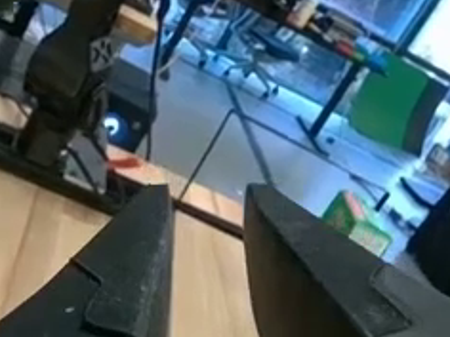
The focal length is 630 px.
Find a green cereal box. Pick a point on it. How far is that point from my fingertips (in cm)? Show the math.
Where the fingertips would meet: at (224, 217), depth ≈ 10.9 cm
Green cereal box: at (349, 214), depth ≈ 61.5 cm
Ahead = object depth − fingertip depth = 61.5 − 10.9 = 50.6 cm
Right of the fingertips ≈ 17.3 cm
Down from the fingertips ≈ 8.3 cm
Distance = √(ahead² + right² + down²) = √(50.6² + 17.3² + 8.3²) = 54.1 cm
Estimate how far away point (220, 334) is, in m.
0.542
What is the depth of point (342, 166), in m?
4.237
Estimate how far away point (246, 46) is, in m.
4.329
